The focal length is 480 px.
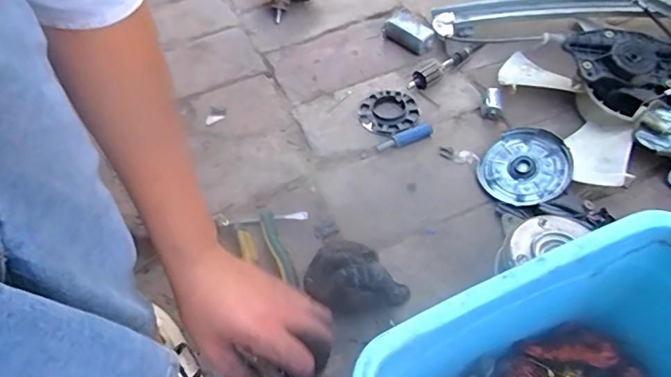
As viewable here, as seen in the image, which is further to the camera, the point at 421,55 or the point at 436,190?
the point at 421,55

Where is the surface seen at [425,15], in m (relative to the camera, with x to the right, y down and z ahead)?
(0.142, -0.271, 0.758)

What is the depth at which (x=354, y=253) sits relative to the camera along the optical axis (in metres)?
0.48

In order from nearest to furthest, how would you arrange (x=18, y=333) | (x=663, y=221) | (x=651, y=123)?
(x=18, y=333) < (x=663, y=221) < (x=651, y=123)

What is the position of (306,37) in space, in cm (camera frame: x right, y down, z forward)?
(-4.5, -23.0, 73.5)

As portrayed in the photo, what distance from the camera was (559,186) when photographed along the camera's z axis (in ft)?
1.72

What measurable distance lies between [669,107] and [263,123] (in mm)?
474

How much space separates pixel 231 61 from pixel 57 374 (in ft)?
1.82

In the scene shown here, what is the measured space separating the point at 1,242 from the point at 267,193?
378mm

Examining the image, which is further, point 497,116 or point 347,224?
point 497,116

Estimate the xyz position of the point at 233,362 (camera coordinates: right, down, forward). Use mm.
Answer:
(-80, 138, 384)

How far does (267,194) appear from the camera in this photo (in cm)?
57.0

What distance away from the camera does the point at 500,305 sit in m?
0.32

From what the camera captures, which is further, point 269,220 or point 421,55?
point 421,55

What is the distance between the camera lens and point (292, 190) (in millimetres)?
573

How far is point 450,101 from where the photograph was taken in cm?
63.9

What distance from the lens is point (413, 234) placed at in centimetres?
52.7

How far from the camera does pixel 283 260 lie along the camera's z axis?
0.50 m

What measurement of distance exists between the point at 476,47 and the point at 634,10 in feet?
0.65

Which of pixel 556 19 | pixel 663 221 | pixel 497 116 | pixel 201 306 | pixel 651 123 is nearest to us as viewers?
pixel 663 221

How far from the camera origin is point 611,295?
15.34 inches

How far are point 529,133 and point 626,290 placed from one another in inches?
9.28
